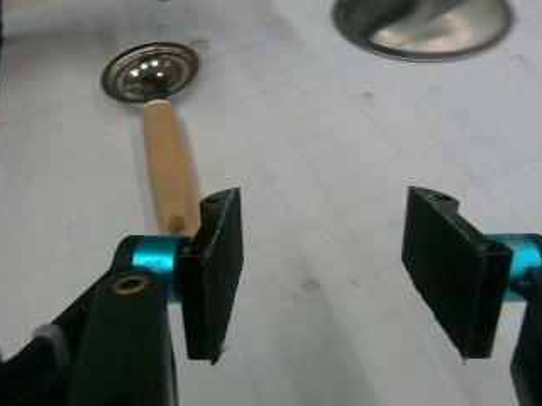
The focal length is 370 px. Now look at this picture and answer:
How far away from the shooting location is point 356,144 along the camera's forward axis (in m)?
0.230

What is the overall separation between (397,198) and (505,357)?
90mm

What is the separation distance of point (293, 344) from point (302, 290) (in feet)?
0.085

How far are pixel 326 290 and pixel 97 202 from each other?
14.8 cm

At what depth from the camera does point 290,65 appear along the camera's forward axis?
0.287 m

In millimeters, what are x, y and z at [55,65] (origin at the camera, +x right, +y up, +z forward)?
(-189, 121, 328)

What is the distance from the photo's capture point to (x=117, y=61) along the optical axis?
11.79 inches

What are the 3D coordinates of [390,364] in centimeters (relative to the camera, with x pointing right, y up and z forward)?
(5.1, -6.9, 15.4)

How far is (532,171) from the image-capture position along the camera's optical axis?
202mm

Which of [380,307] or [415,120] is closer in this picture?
[380,307]

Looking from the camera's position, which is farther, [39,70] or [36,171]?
[39,70]

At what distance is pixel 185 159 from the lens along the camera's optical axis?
0.222 meters

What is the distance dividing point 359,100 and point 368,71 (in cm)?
3.3

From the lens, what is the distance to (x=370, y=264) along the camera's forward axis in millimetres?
181

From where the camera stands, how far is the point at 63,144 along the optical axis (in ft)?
0.865

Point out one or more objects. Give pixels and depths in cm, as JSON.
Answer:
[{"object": "strainer", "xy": [151, 70], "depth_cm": 29.4}]

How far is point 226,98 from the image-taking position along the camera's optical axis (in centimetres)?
27.2

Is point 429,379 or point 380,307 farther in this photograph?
point 380,307
